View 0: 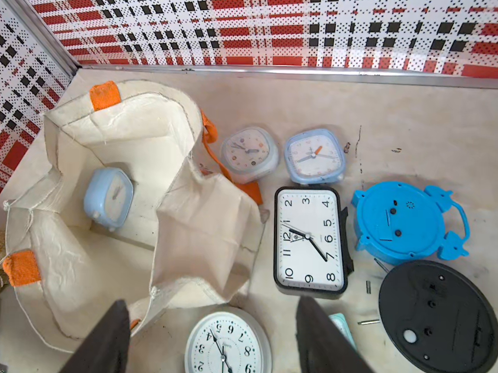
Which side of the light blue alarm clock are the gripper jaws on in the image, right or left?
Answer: right
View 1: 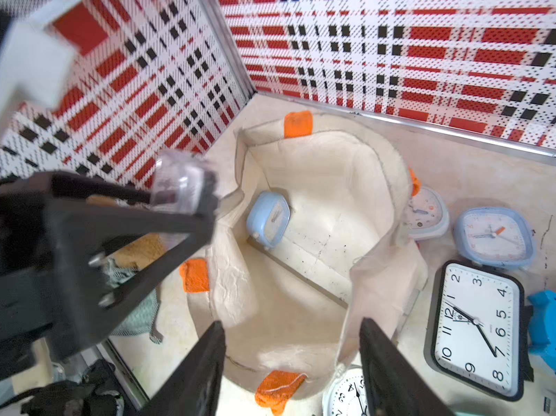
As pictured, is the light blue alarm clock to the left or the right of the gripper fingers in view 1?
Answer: right
